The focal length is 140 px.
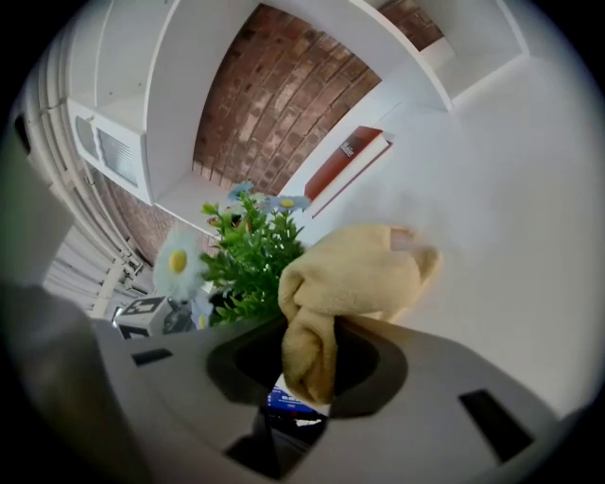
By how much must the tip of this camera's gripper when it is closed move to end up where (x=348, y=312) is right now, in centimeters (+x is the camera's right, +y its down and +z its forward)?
(3.3, -0.7, -2.2)

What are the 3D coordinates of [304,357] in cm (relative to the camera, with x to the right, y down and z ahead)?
(-0.2, 7.5, 7.6)

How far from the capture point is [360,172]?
0.911 feet

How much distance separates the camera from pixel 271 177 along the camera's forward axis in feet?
2.018

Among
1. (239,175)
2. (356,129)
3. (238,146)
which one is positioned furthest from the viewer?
(239,175)

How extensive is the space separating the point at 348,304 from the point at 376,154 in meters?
0.296

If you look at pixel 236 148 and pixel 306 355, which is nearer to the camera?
pixel 306 355

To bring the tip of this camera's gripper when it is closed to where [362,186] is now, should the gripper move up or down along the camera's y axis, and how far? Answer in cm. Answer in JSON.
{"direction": "up", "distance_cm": 15.8}

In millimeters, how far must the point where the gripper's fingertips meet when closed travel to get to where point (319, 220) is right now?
258

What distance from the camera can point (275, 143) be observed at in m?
0.491

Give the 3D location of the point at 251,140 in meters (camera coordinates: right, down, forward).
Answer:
(-0.223, -0.406, 0.484)

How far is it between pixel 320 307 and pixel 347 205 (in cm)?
22.7

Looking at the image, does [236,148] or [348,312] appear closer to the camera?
[348,312]

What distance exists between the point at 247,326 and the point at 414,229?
18.2 centimetres

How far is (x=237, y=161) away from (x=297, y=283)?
2.229 ft

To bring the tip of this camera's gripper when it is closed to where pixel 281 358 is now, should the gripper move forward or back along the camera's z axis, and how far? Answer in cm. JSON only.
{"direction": "back", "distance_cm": 2.6}

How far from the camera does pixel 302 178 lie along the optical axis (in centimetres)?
50.8

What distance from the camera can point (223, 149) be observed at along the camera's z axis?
1.689 feet

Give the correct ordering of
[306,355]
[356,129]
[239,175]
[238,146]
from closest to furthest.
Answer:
1. [306,355]
2. [356,129]
3. [238,146]
4. [239,175]

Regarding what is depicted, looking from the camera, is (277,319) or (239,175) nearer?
(277,319)

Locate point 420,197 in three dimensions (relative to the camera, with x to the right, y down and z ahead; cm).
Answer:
(14.1, -5.5, 14.7)

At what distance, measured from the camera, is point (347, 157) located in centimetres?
28.5

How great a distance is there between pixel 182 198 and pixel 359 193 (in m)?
0.641

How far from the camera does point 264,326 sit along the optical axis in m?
0.071

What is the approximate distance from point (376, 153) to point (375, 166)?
3.2 cm

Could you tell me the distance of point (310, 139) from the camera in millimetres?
468

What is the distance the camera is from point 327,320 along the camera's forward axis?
0.083m
